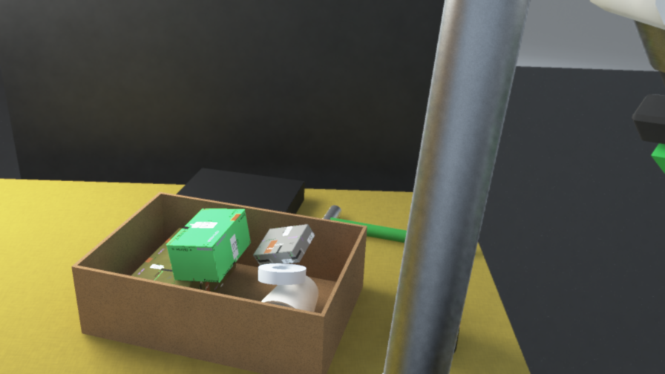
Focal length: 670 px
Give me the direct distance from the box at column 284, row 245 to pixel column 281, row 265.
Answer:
0.031 m
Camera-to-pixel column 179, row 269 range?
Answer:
1.009 m
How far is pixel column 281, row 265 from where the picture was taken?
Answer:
1.022 m
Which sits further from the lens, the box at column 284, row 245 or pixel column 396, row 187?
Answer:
Pixel column 396, row 187
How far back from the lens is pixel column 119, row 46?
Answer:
1.488 m
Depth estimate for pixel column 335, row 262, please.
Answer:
1.146 m
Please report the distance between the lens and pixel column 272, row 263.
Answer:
1.046 m
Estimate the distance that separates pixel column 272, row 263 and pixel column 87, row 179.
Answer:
0.784 m
